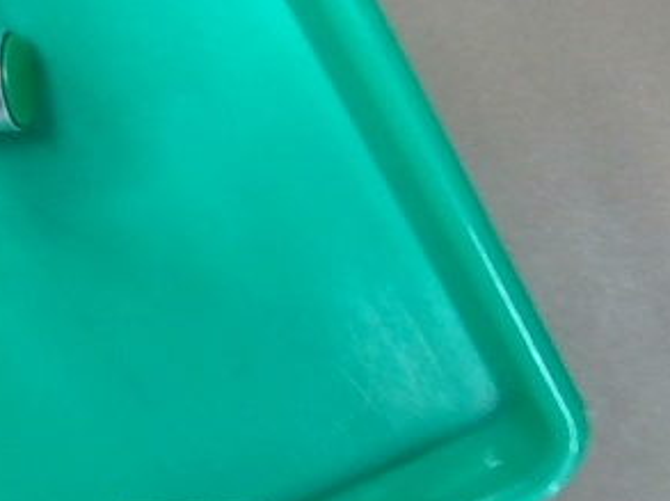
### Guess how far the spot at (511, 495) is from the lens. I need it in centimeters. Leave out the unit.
28.4

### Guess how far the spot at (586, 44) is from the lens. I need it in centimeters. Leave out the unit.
26.1

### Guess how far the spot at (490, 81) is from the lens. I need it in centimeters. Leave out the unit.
26.4

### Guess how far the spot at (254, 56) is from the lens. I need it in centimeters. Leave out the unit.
25.7

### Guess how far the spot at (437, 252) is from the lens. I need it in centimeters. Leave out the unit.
27.2

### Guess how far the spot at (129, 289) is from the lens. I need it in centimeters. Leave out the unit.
28.1

